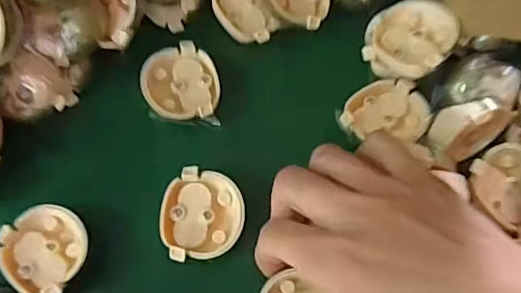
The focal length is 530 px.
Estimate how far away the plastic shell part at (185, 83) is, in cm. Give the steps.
Endpoints: (181, 40), (180, 122)
Actual size ~ 5.0 cm
Size in pixels = sqrt((181 - 180)**2 + (122 - 40)**2) = 82 px
Depth = focal length * actual size / size in pixels = 530 * 5.0 / 82 = 32.3 cm
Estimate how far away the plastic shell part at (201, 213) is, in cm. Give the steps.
Endpoints: (196, 165), (196, 259)
Actual size ~ 5.3 cm
Size in pixels = 259 - 165 = 94 px
Depth = focal length * actual size / size in pixels = 530 * 5.3 / 94 = 29.9 cm
